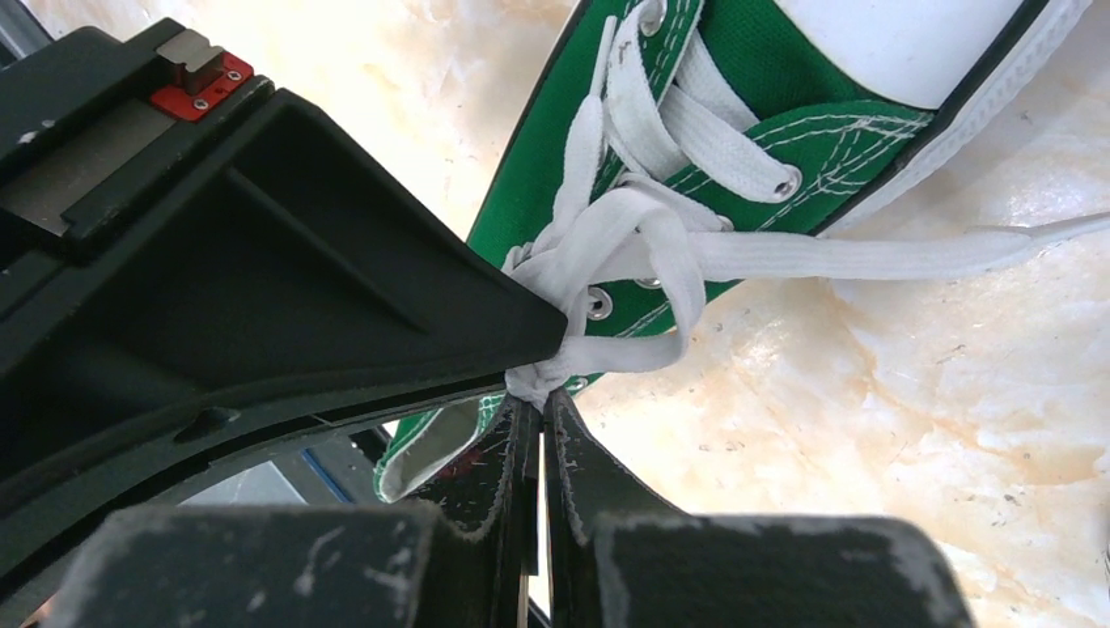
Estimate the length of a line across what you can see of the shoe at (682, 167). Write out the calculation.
Real size ≈ 14.9 cm
Endpoints: (472, 230), (1044, 59)
Size in pixels = √((1044 - 472)² + (230 - 59)²) = 597 px
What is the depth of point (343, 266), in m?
0.108
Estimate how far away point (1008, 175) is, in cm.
13.6
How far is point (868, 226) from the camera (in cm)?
15.7
